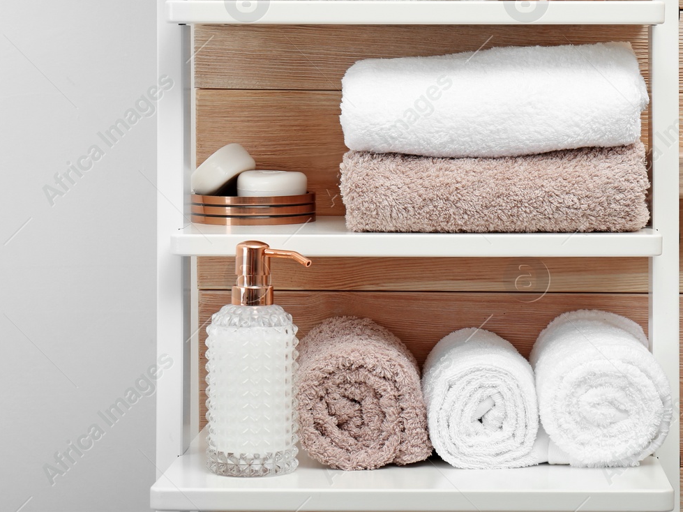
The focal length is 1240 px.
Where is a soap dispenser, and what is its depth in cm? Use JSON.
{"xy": [252, 372], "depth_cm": 95.9}
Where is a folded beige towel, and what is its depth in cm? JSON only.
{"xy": [497, 192], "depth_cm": 98.4}
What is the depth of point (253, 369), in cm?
95.9
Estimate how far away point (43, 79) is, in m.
1.17
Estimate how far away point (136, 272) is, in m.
1.18
